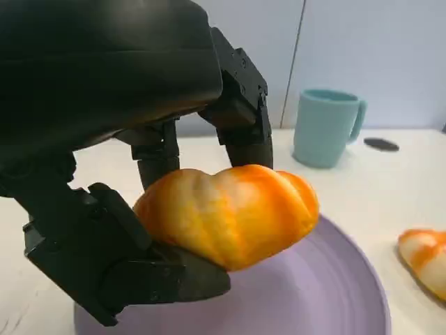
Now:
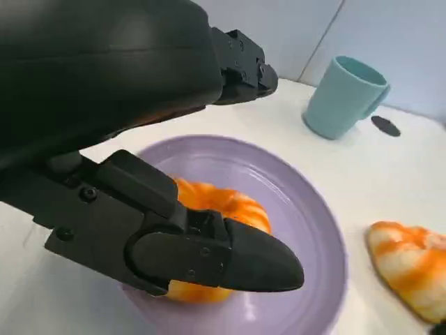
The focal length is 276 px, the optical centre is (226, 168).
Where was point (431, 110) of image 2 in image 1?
[421, 121]
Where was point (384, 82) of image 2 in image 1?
[356, 98]
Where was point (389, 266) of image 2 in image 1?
[432, 276]
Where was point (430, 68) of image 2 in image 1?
[399, 83]
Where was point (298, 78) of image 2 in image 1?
[280, 124]
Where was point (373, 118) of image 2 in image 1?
[365, 140]
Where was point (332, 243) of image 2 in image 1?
[356, 263]
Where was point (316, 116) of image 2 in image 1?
[305, 151]
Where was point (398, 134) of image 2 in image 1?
[397, 148]
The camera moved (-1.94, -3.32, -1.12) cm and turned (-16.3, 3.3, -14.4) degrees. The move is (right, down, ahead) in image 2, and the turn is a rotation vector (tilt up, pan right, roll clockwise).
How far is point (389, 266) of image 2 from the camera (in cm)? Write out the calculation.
In image 1: (432, 276)
Lens distortion: small
With the camera's turn undone = (432, 276) rotated by (16.3, -3.3, 14.4) degrees = (373, 230)
Disparity in y = 230 - 266 = -36 px
Pixels from centre = 230 - 168 = 62 px
Depth = (focal length · move down - pixels from centre · move ahead) / disparity = (276 · (-3.32) - 62 · (-1.12)) / (-36) = (-916.32 - (-69.44)) / (-36) = -846.88 / (-36) = 23.5 cm
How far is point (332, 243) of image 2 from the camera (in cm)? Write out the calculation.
In image 1: (356, 263)
Lens distortion: small
With the camera's turn undone = (356, 263) rotated by (16.3, -3.3, 14.4) degrees = (314, 205)
Disparity in y = 205 - 243 = -38 px
Pixels from centre = 205 - 168 = 37 px
Depth = (focal length · move down - pixels from centre · move ahead) / disparity = (276 · (-3.32) - 37 · (-1.12)) / (-38) = (-916.32 - (-41.44)) / (-38) = -874.88 / (-38) = 23.0 cm
